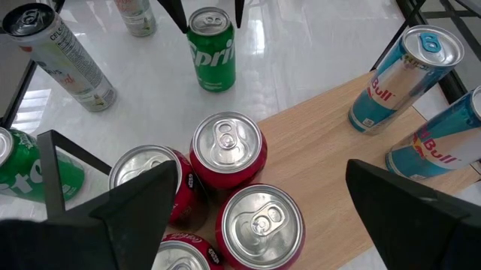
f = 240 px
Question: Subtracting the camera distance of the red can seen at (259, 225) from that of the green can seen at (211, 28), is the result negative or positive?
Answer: positive

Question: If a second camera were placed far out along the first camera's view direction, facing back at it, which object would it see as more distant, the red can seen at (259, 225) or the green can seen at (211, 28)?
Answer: the red can

